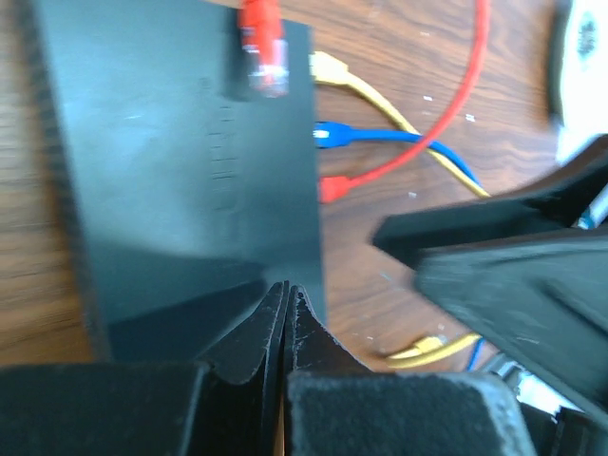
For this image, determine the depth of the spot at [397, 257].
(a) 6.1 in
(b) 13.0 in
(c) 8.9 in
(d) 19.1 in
a

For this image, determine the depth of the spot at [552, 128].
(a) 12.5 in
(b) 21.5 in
b

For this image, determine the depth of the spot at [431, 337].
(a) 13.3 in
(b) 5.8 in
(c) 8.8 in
a

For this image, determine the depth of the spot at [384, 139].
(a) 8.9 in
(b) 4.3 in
a

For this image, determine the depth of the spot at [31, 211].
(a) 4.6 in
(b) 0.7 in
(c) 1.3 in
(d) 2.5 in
a

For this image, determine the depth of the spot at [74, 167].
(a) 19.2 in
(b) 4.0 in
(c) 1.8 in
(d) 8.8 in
b

